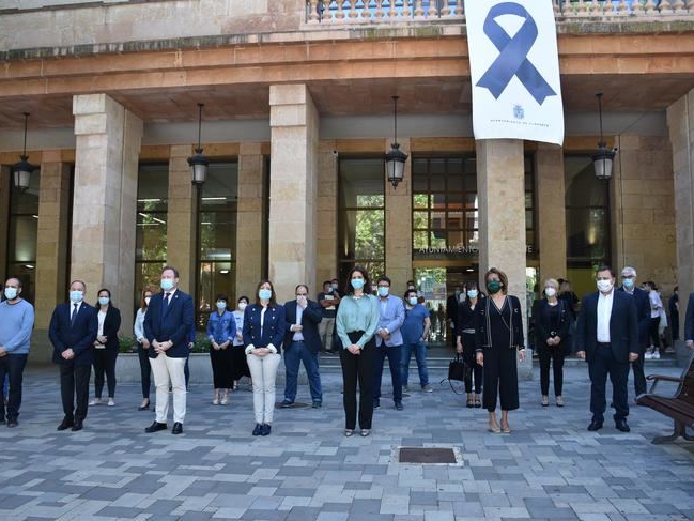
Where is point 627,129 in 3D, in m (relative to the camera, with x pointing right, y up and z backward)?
(7.61, 3.54, -16.23)

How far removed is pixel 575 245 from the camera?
687 inches

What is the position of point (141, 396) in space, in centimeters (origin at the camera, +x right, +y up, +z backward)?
(-361, -239, -1045)

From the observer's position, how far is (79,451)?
6336 millimetres

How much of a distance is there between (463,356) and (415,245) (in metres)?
8.23

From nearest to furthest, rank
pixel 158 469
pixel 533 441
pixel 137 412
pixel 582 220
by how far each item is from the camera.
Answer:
pixel 158 469 → pixel 533 441 → pixel 137 412 → pixel 582 220

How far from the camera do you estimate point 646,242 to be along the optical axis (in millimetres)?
16442

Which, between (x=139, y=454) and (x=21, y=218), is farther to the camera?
(x=21, y=218)

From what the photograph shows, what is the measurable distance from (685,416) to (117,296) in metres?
11.5

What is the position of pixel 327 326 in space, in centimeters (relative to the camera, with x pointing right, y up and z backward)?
(-46, -159, -1425)

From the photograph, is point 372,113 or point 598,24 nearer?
point 598,24

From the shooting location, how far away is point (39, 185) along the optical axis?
18687 mm

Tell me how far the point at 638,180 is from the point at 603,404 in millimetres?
11358

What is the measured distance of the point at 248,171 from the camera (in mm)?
17352

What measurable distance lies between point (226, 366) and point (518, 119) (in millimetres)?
7366

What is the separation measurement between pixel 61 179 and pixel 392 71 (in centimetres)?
1130

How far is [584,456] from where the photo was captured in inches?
236

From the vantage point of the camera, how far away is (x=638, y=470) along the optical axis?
5.50m

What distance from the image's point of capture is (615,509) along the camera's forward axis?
14.6 feet

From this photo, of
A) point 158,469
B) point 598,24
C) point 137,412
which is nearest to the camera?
point 158,469

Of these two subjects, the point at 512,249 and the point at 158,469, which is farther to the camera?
the point at 512,249

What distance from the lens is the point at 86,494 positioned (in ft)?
16.0

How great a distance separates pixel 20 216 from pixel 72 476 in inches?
625
